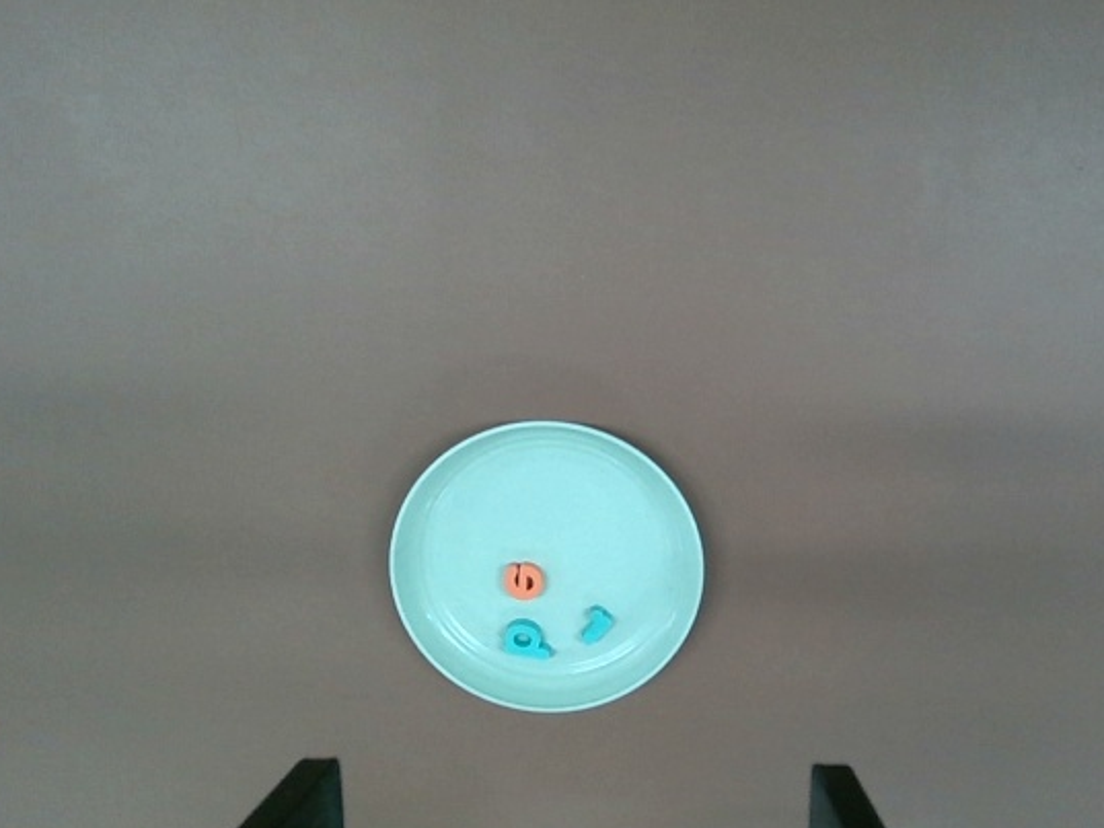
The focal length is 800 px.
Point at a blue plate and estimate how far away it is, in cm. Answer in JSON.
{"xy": [552, 514], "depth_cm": 51.6}
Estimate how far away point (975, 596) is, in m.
0.539
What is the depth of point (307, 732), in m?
0.562
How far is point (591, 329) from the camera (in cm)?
48.7
